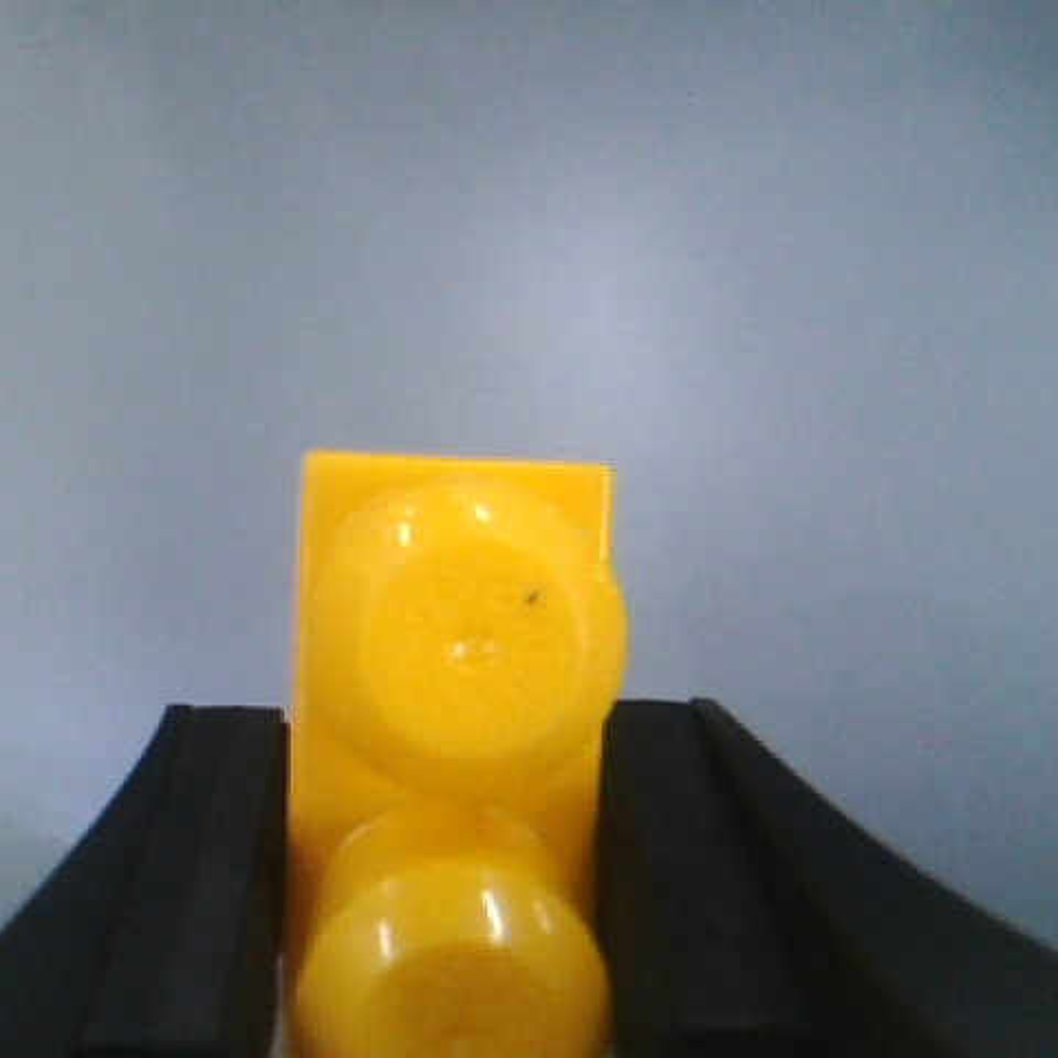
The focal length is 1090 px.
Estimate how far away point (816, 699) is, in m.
1.122
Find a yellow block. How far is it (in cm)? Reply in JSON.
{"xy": [463, 627], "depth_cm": 9.9}
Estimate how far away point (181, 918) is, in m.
0.090
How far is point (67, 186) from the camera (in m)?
1.168
